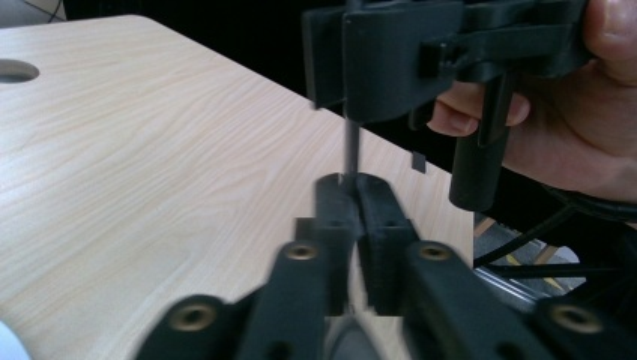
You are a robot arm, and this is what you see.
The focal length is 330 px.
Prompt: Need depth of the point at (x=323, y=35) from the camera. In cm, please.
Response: I'd estimate 7.8 centimeters.

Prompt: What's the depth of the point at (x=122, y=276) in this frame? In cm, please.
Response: The depth is 22.1 centimeters.

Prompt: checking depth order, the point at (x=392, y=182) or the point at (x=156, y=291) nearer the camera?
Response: Looks like the point at (x=156, y=291).

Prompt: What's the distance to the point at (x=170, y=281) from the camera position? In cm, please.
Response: The point at (x=170, y=281) sits about 23.0 centimeters away.

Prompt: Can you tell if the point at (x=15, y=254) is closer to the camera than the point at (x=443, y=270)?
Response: no

